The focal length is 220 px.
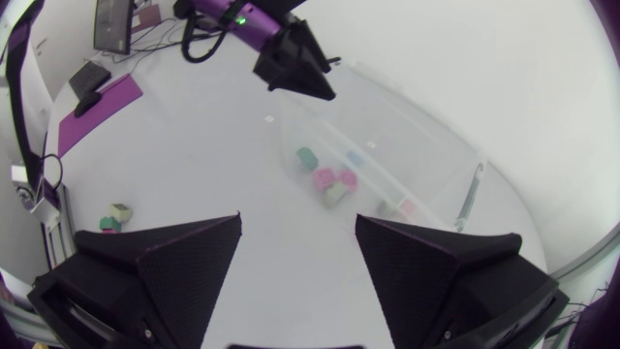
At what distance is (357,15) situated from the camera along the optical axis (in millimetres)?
553

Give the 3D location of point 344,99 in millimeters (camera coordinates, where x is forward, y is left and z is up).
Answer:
(397, -81, 120)

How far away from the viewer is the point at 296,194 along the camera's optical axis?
37.3cm

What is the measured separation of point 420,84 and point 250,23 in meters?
0.560

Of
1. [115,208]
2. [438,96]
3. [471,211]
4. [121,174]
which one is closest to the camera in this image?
[471,211]

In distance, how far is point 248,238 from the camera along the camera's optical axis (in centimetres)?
31.5

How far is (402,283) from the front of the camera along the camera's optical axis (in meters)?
0.063

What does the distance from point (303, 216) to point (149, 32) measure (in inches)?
53.86

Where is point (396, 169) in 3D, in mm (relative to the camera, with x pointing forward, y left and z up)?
(377, -174, -11)

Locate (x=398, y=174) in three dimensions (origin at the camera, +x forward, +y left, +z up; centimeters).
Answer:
(37.8, -17.9, -2.1)

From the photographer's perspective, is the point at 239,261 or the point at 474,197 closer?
the point at 474,197

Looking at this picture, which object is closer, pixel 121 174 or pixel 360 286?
pixel 360 286

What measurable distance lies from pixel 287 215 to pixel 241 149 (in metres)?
0.162

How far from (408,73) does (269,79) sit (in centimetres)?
54.3

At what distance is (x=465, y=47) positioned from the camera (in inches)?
15.55

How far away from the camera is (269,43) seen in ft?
0.641

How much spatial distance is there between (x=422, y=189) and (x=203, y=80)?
61.4 cm

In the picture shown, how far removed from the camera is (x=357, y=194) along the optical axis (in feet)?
0.826

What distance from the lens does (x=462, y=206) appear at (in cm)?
20.7

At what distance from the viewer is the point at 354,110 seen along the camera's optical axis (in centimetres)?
39.4

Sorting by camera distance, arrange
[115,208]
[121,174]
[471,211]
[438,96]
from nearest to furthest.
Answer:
1. [471,211]
2. [115,208]
3. [121,174]
4. [438,96]

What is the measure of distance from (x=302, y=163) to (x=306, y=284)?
0.592 feet

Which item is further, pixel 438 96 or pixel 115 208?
pixel 438 96
